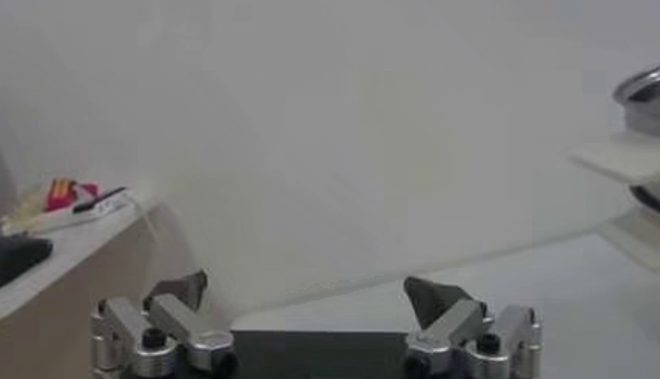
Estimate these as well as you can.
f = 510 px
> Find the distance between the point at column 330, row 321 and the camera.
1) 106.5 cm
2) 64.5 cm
2
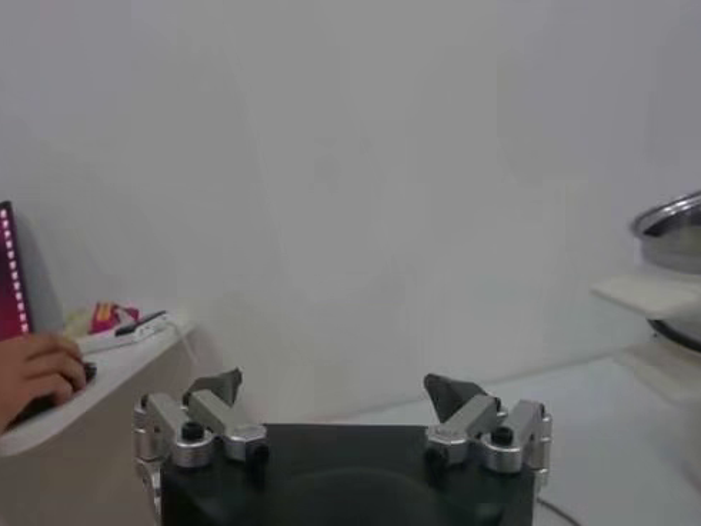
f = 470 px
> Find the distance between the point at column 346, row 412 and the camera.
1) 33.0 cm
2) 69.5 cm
2
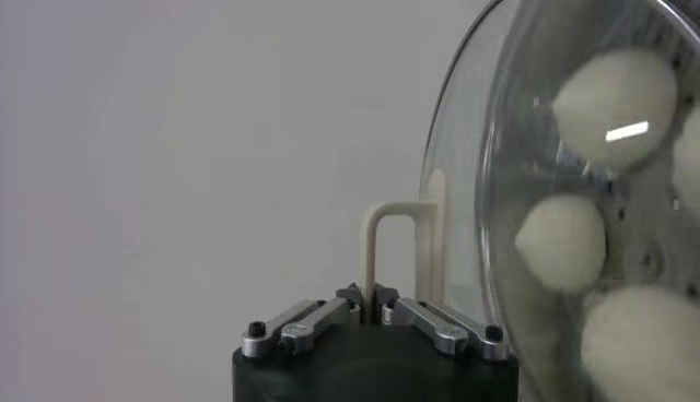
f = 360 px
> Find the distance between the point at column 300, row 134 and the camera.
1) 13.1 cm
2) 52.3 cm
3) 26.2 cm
2
